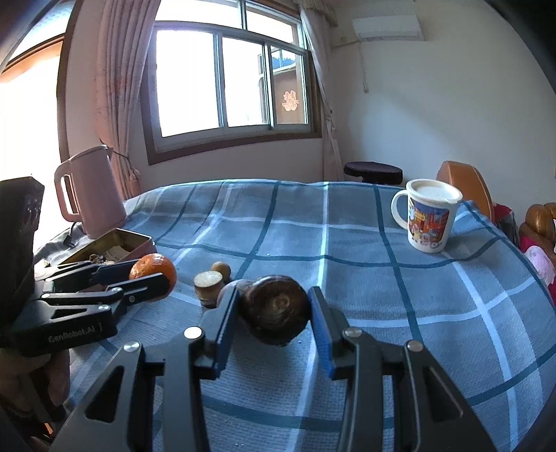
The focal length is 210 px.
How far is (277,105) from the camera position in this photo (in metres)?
1.81

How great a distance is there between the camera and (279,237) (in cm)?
34.9

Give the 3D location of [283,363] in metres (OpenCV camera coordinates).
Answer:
(0.010, 0.105, 0.156)

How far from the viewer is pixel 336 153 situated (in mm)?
2262

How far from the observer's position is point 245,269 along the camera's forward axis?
281 mm

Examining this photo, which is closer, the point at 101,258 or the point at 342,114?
the point at 101,258

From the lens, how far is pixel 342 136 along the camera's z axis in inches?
92.63

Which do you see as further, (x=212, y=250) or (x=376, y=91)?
(x=376, y=91)

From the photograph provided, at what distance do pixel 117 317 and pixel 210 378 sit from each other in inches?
3.31

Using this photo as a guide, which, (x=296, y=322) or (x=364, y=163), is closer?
(x=296, y=322)

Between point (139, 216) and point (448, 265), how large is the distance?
0.66 meters

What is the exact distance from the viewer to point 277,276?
4.57 inches

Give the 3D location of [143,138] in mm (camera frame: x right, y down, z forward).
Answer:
(-762, -591, 996)

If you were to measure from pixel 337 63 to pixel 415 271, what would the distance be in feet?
9.21

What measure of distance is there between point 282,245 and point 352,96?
256.9 centimetres

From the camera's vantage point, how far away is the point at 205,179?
141.6cm

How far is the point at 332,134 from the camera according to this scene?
7.147ft

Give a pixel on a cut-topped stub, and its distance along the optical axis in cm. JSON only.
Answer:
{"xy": [208, 283], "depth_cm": 21.6}
